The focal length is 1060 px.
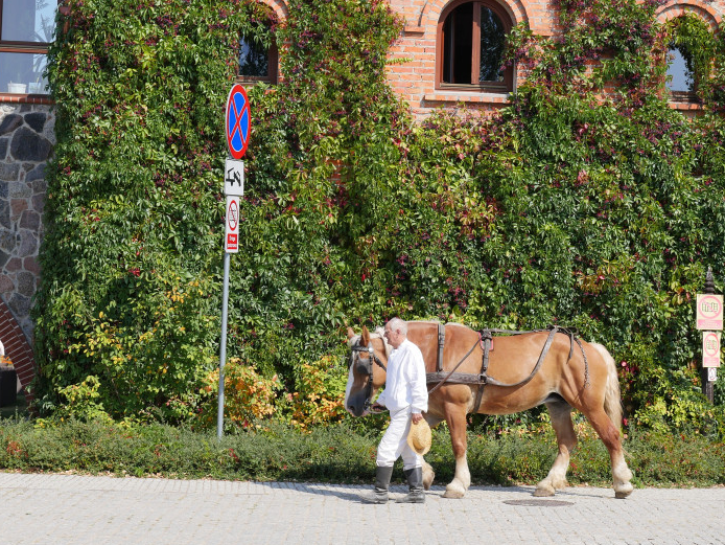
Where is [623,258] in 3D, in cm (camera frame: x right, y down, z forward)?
(343, -18, 1377)

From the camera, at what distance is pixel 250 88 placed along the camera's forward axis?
556 inches

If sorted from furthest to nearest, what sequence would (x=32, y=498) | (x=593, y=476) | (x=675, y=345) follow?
(x=675, y=345) > (x=593, y=476) > (x=32, y=498)

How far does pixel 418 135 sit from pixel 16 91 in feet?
19.4

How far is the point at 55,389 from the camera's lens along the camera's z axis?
13.8 meters

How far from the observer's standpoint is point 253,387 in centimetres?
1310

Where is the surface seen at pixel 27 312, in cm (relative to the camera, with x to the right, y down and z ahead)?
(-467, 55, 1505)

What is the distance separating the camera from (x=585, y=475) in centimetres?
1159

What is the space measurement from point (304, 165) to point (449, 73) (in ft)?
8.11

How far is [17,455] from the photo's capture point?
11.6 m

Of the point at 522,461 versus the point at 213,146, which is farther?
the point at 213,146

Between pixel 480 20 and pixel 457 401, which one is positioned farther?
pixel 480 20

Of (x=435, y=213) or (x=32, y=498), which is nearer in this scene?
(x=32, y=498)

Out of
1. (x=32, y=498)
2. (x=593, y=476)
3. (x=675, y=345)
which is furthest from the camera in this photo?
(x=675, y=345)

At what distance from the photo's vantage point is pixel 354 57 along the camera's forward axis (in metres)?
14.1

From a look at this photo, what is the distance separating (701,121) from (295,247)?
5.76m

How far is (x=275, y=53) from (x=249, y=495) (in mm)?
6685

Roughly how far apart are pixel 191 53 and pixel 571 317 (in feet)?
20.0

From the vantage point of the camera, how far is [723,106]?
14.1 m

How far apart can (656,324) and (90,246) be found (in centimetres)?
737

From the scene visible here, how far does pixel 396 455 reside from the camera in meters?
10.1

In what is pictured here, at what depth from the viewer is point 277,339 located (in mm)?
13796

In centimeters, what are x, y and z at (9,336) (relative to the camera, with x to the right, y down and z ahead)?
(-493, 88, 1509)
